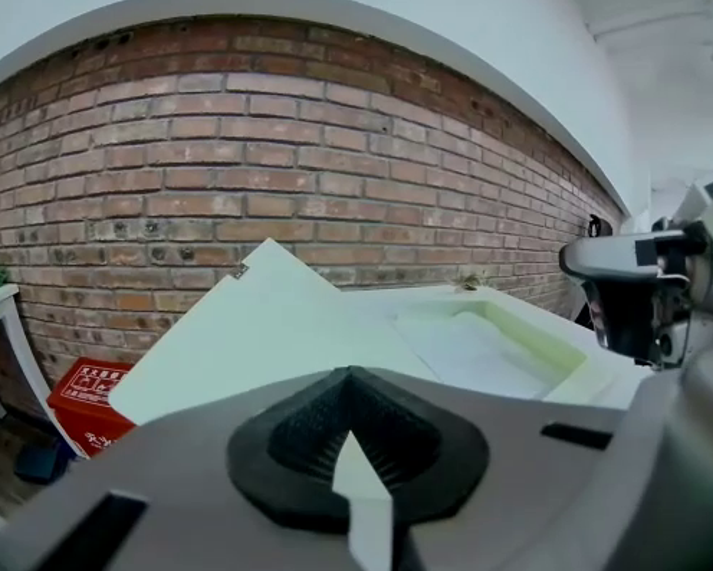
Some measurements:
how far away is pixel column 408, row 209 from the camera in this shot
0.573m
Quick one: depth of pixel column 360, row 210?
0.527m
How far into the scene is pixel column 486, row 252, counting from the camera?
0.738m
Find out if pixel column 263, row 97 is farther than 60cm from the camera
no
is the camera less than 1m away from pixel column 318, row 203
yes
